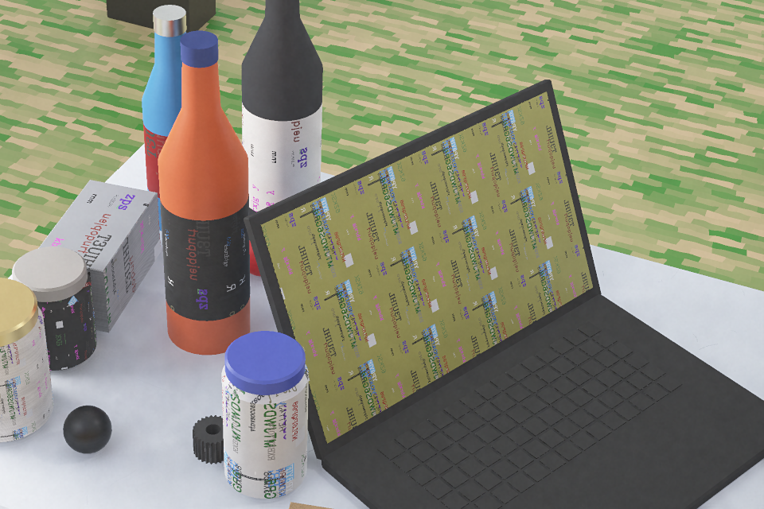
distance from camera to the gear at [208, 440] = 4.0 feet
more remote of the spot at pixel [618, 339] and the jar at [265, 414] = The spot at pixel [618, 339]
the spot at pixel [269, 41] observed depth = 4.4 feet
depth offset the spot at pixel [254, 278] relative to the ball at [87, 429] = 0.7 feet
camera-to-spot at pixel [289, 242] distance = 3.9 feet
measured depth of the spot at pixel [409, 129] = 10.8 feet
